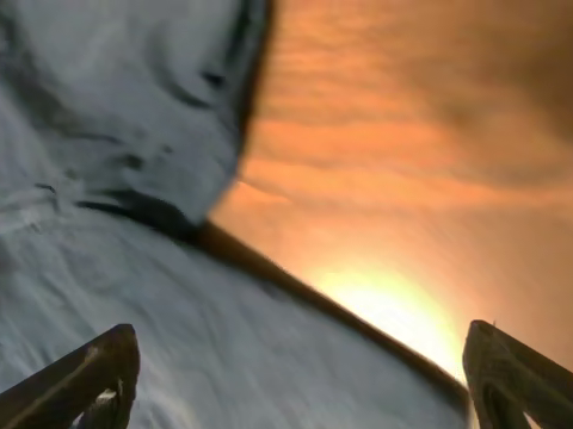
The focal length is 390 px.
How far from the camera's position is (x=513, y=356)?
0.242 feet

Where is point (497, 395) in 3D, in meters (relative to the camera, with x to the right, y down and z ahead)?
(0.045, 0.039, 0.081)

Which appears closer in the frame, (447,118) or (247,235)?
(447,118)

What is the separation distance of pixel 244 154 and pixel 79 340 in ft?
0.75

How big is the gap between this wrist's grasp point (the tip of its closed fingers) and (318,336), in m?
0.14

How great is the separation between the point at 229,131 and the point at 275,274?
3.76 inches

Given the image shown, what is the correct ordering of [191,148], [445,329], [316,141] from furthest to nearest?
[191,148] > [316,141] > [445,329]

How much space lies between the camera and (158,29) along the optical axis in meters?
0.28

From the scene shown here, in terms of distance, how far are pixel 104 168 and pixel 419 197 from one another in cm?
24.2

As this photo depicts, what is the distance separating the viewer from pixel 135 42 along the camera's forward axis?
0.943ft

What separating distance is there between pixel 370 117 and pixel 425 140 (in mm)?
32

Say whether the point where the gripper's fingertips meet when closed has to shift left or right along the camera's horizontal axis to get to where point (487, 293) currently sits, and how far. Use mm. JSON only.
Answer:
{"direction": "right", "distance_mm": 94}

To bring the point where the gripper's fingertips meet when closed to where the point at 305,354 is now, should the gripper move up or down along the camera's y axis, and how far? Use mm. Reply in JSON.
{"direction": "down", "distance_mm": 50}

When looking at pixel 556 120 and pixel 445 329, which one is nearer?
pixel 556 120

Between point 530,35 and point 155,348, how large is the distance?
30.2 centimetres

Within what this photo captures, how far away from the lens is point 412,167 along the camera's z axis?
19.6 cm

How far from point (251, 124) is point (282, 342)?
0.14 metres

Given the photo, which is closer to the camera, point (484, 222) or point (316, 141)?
point (484, 222)

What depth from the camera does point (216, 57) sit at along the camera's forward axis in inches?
9.91

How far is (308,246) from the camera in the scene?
22.7 centimetres

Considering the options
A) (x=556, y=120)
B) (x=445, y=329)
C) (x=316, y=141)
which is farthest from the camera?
(x=316, y=141)

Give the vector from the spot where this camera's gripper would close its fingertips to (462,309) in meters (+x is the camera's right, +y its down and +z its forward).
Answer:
(0.084, 0.012, 0.093)

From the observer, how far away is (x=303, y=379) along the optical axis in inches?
9.17

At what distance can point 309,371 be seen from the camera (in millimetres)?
230

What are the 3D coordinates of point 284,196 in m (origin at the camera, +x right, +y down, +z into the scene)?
(-0.001, -0.011, 0.233)

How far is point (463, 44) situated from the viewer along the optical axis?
0.18m

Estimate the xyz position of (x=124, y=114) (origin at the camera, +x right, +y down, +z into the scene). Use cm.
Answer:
(-12.3, -7.6, 29.6)
